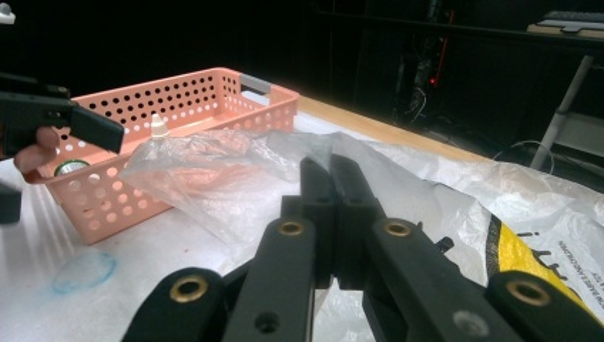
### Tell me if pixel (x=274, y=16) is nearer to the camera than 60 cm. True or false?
False

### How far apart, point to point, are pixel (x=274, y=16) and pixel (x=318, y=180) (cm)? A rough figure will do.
130 cm

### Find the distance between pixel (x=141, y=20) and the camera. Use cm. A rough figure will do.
83 cm

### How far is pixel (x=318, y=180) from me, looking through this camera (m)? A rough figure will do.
0.09 m

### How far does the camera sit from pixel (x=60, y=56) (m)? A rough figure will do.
0.71 m

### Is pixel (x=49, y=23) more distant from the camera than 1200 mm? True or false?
False

